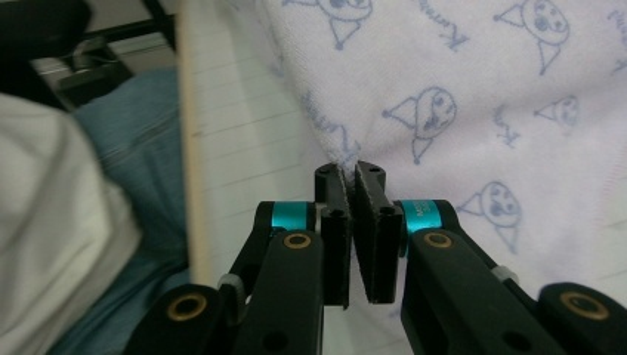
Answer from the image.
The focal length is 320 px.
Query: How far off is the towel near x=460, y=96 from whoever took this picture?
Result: Approximately 151 mm.
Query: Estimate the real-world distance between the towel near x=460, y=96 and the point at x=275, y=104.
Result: Approximately 107 mm.
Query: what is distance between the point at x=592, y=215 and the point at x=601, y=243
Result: Approximately 14 mm.
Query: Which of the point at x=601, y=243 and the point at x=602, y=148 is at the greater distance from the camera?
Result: The point at x=602, y=148.
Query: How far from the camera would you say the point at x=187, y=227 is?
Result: Approximately 320 mm.
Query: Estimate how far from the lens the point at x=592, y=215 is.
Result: Approximately 150 mm.
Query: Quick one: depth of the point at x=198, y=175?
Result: Approximately 183 mm.
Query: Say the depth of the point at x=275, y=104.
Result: Approximately 204 mm.
